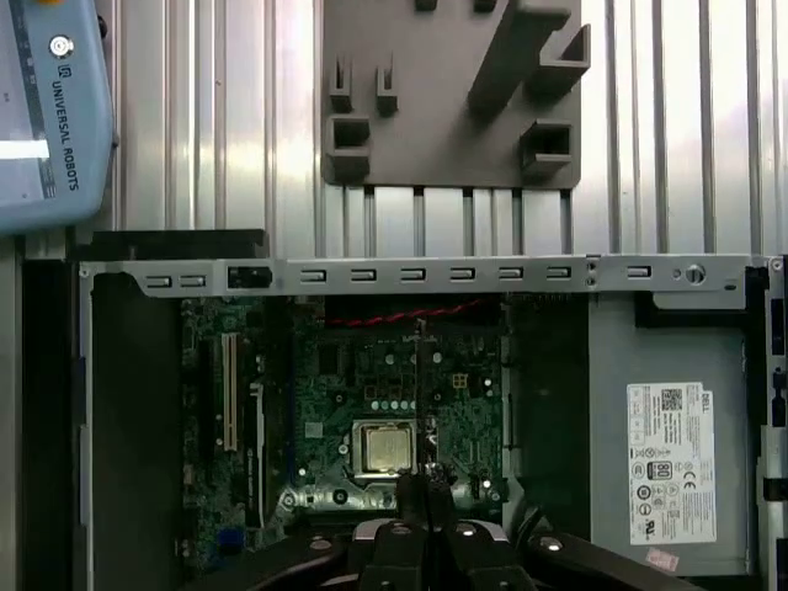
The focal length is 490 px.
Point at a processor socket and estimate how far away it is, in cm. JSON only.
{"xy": [384, 442], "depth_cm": 36.8}
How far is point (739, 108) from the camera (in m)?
0.395
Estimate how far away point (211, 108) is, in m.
0.385
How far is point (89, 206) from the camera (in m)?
0.347
